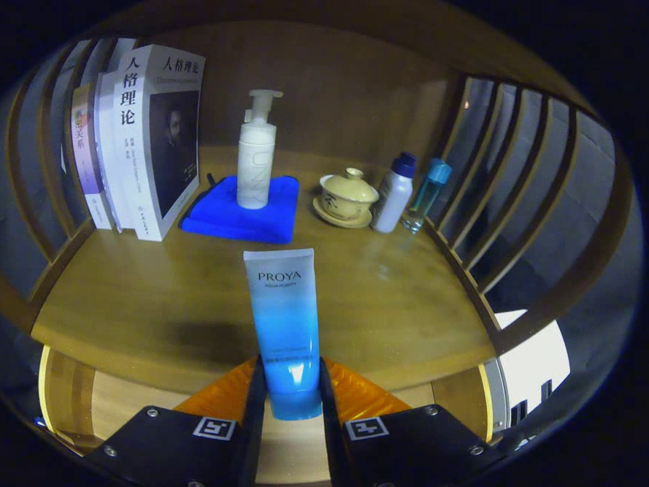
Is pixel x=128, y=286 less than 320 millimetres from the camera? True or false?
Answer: True
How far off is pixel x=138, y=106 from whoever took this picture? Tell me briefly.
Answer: Maybe 120 millimetres.
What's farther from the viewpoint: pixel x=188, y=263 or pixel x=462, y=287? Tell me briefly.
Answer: The more distant is pixel x=462, y=287.
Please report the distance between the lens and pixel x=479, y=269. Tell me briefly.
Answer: I'd estimate 281 millimetres.
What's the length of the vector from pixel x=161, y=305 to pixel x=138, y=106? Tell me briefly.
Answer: Looks like 208 millimetres.
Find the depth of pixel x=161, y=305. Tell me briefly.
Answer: Around 171 millimetres.
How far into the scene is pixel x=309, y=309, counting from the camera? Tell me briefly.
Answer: I'd estimate 115 millimetres.
